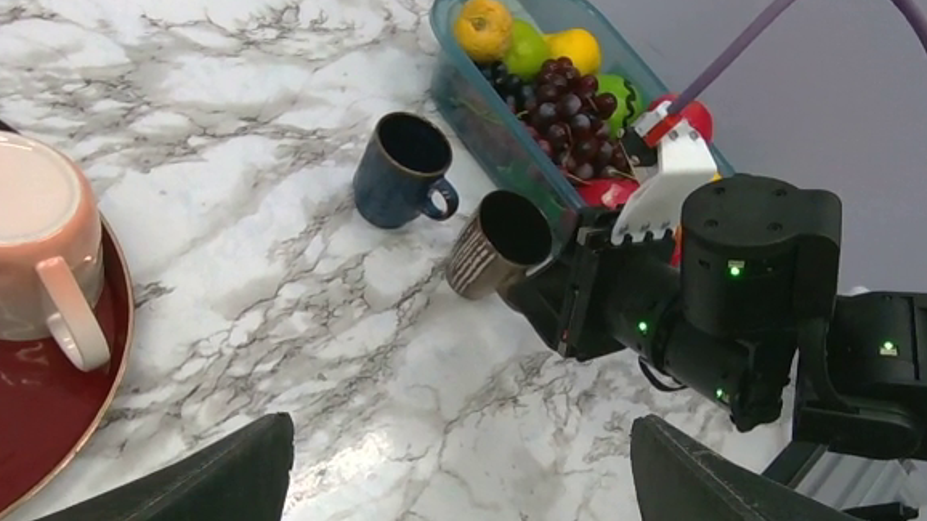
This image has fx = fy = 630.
I need to move sideways to line up with the blue-grey mug located at column 416, row 151, and the move is 2 inches left.
For the fingertips to be even with the handle located at column 74, row 327, the arm must advance 6 inches.
Along the tool axis, the small grey mug located at column 506, row 239 sits beyond the tool tip by 13 inches.
Projected onto the approach axis, the distance from the fingertips to the blue-grey mug located at column 416, row 151 comes to 15 inches.
Moving straight along its axis, the tool tip reaches the level of the pink mug located at column 36, row 223 after 7 inches.
